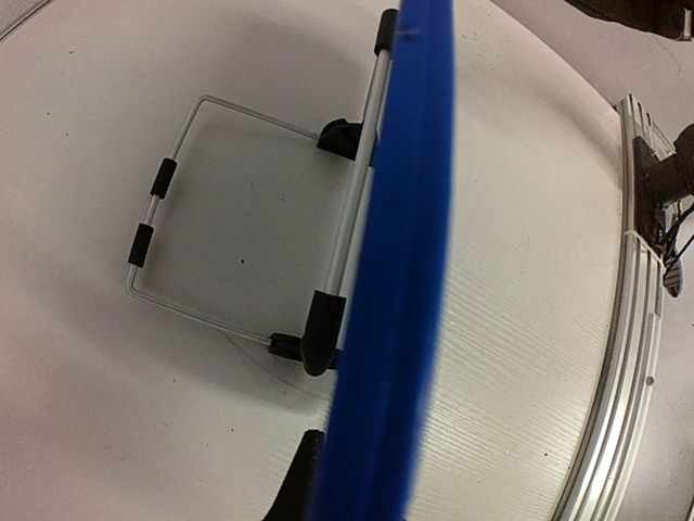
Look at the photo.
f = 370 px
Estimate how far from the lens the spot at <46, 66> is.
Answer: 239 mm
Would the spot at <190, 252> be more than 500 mm from the camera in this shot? Reply YES or NO.
Answer: NO
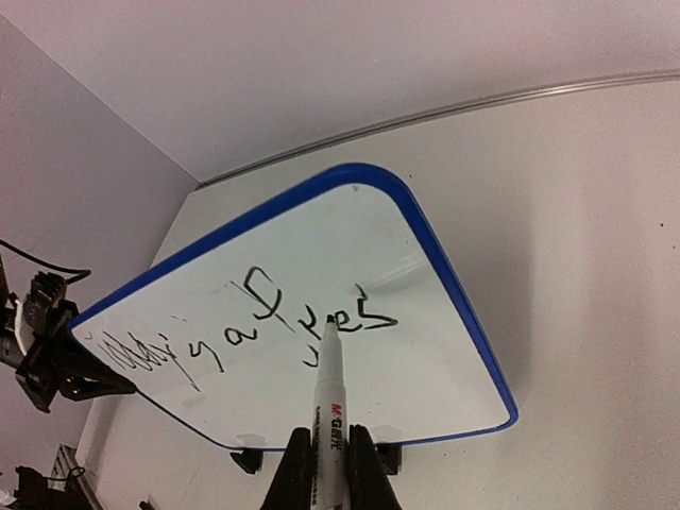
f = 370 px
Estimate how far from the lens the spot at <628, 112> is.
Answer: 280 mm
Would the spot at <575, 445> be more than 400 mm from the camera in this shot? Reply YES or NO.
Answer: NO
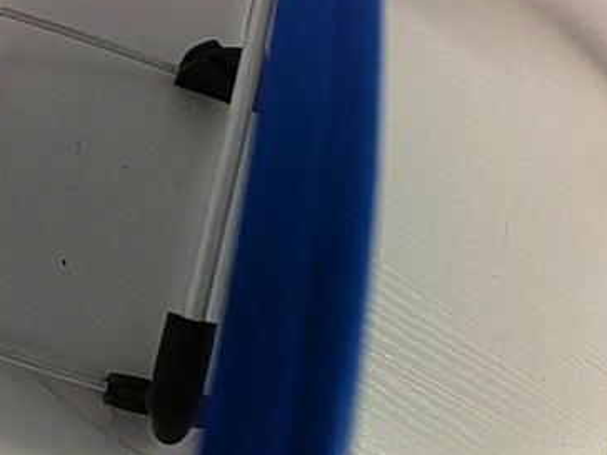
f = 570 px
Estimate how far from the lens the spot at <89, 430> is.
Answer: 210 mm
Would the spot at <427, 192> be more than 600 mm from the camera in this shot? Reply YES or NO.
Answer: NO
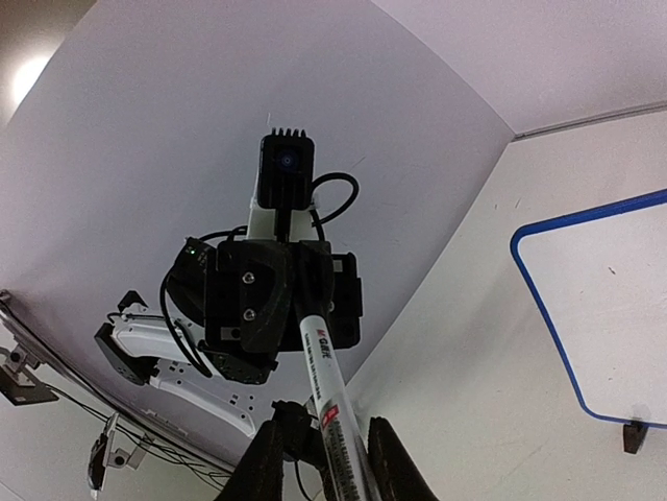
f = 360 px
Estimate how far from the lens the spot at <317, 146> is.
Answer: 708 mm
Would the spot at <368, 299> be more than 600 mm from the camera in this shot? Reply YES or NO.
Answer: YES
